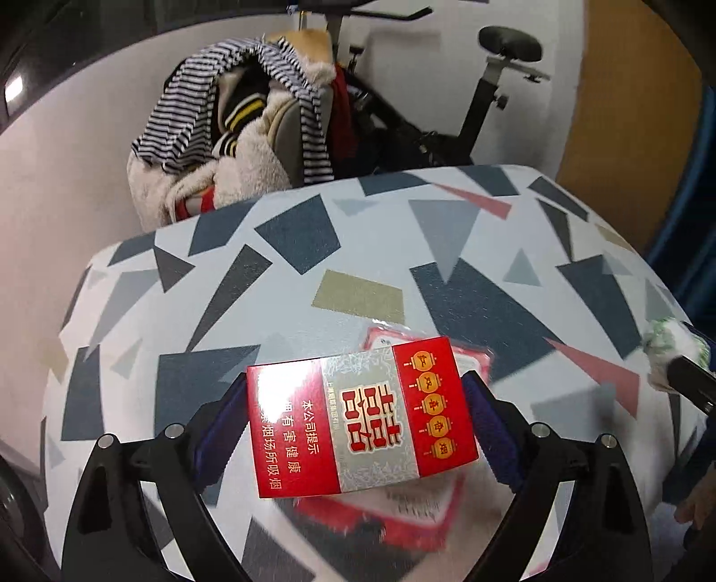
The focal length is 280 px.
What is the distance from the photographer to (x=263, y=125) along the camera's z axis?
44.9 cm

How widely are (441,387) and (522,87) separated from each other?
116.6 centimetres

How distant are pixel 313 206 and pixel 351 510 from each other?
355mm

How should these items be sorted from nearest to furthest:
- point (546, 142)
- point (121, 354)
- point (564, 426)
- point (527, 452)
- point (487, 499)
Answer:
point (527, 452) < point (487, 499) < point (564, 426) < point (121, 354) < point (546, 142)

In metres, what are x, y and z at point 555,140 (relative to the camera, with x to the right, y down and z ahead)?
(0.788, -0.621, 0.742)

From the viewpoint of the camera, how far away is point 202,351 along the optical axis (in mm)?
230

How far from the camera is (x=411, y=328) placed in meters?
0.234

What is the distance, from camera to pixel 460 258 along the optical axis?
0.932ft

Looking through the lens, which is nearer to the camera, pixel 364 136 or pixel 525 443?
pixel 525 443

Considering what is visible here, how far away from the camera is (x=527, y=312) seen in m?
0.232

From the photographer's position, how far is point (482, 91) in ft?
1.955

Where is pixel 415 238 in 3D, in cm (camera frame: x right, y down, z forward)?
(6.8, -6.8, 30.9)

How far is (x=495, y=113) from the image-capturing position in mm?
811

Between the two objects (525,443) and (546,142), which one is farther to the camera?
(546,142)

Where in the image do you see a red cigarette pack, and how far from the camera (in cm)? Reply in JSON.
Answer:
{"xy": [360, 419], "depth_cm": 9.6}

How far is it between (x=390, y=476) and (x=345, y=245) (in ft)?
0.844

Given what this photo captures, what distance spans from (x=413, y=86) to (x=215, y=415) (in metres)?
1.274

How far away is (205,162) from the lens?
58.8 cm
